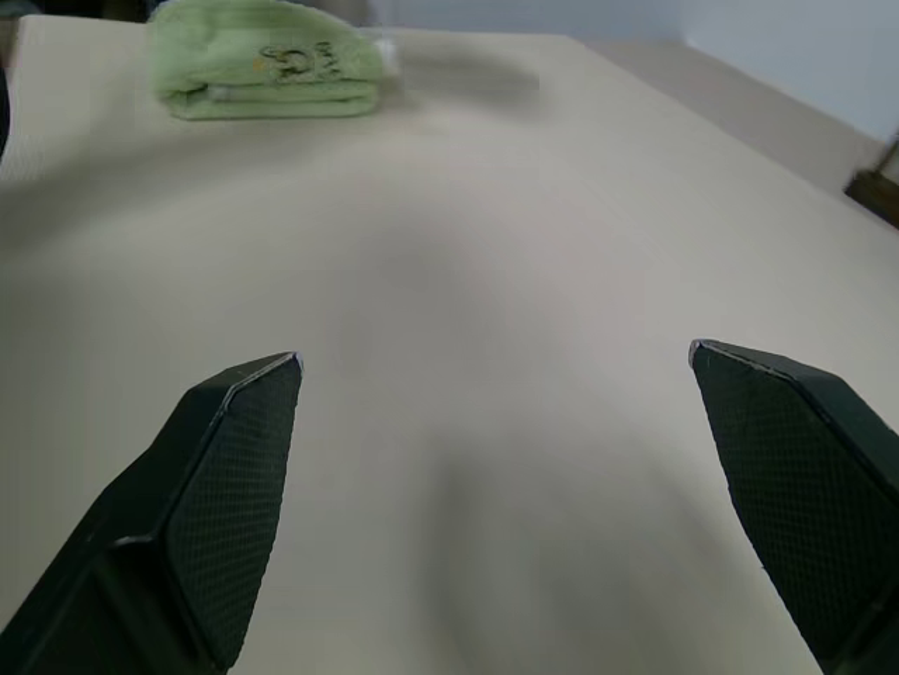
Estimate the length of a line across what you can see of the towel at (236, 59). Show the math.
Physical span: about 16.2 cm
Opposite edges: (151, 59), (381, 59)
Apparent span = 381 - 151 = 230 px
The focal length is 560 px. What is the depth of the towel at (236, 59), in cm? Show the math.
Depth = focal length * physical span / apparent span = 560 * 16.2 / 230 = 39.4 cm
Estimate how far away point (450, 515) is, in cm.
17.4
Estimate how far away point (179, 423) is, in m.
0.068
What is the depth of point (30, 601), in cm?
5.1
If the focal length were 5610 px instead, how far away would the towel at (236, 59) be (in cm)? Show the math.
Depth = focal length * physical span / apparent span = 5610 * 16.2 / 230 = 395.1 cm
